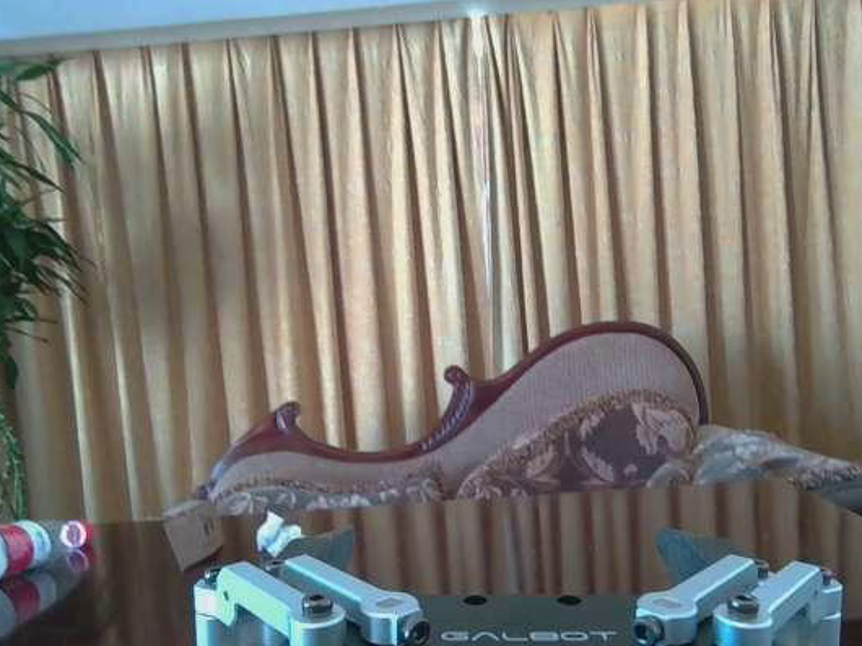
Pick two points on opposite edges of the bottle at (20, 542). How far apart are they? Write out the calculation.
Actual size: about 5.4 cm
Endpoints: (15, 523), (27, 569)
Size in pixels = sqrt((27 - 15)^2 + (569 - 523)^2) = 48 px
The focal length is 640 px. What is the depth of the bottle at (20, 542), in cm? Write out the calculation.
Depth = focal length * actual size / size in pixels = 640 * 5.4 / 48 = 72.0 cm
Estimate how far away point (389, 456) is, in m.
2.103
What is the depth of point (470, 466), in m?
2.020
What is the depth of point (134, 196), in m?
2.593
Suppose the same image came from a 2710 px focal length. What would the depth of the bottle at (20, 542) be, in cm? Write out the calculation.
Depth = focal length * actual size / size in pixels = 2710 * 5.4 / 48 = 304.9 cm
